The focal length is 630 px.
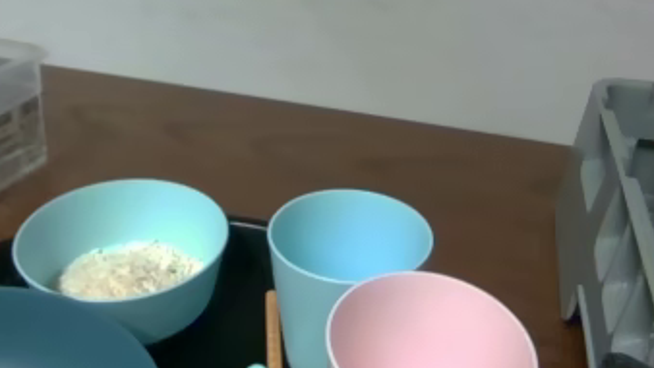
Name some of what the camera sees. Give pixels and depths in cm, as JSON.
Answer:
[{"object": "pale white-blue bowl", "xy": [165, 305], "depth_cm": 31.6}]

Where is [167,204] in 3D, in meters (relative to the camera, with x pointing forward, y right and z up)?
(0.393, -0.102, -0.013)

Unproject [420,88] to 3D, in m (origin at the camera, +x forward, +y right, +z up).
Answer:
(0.615, 0.089, 0.092)

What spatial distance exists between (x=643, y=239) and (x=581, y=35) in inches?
12.87

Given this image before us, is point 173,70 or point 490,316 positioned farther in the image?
point 173,70

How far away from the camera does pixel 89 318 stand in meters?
0.287

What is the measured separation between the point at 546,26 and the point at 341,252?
13.35 inches

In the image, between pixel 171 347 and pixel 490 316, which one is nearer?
pixel 490 316

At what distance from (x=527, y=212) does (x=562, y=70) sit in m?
0.156

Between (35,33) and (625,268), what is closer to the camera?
(625,268)

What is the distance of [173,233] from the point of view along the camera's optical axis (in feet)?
1.293

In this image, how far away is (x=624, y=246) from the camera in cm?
30.5

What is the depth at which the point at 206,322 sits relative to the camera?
1.159ft

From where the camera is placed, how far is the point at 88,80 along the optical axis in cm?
69.1

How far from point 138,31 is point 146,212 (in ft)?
1.149

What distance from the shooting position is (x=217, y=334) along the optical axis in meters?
0.345

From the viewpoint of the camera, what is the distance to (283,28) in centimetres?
62.7

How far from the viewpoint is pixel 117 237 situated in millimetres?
394
